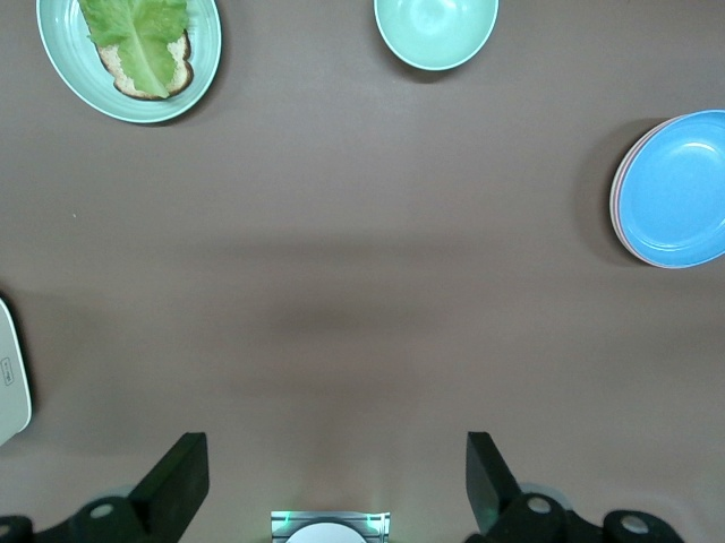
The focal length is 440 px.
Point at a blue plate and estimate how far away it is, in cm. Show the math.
Pixel: (675, 189)
Endpoints: (666, 121), (666, 267)
Apparent span = 267 - 121 = 146 px
Real span ≈ 19.0 cm
Distance = focal length × real span / apparent span = 440 × 19.0 / 146 = 57.3 cm
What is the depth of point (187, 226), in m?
0.578
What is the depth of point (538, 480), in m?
0.708
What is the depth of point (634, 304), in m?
0.629
